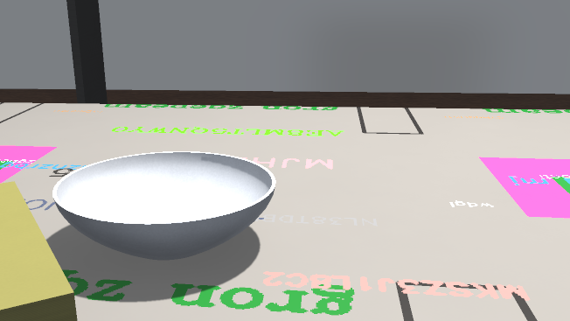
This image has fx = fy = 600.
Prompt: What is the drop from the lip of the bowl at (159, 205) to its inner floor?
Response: Approx. 0.024 m

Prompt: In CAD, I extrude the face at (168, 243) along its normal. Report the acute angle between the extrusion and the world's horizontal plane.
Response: Approx. 38 degrees

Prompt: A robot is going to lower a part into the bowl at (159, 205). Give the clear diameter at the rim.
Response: Approx. 0.087 m

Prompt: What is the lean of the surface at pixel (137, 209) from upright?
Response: Approx. 56 degrees

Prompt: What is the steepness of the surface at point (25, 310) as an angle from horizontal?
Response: Approx. 90 degrees

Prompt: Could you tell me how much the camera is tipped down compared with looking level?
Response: Approx. 17 degrees

